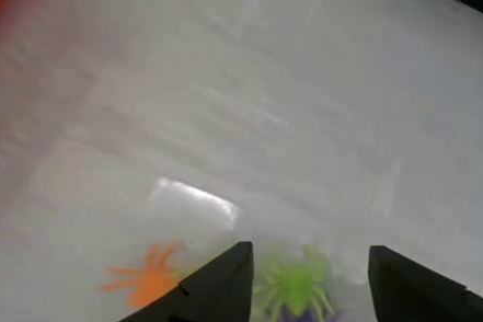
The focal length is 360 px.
[request] If this photo were rotated a full 360 degrees, would the orange spider at (157, 282) end up to the right or left of the green spider at (295, 278)?
[reply] left
[request] From the camera's view, the space between the orange spider at (157, 282) and the green spider at (295, 278) lies on which side of the green spider at (295, 278), right or left?
[reply] left
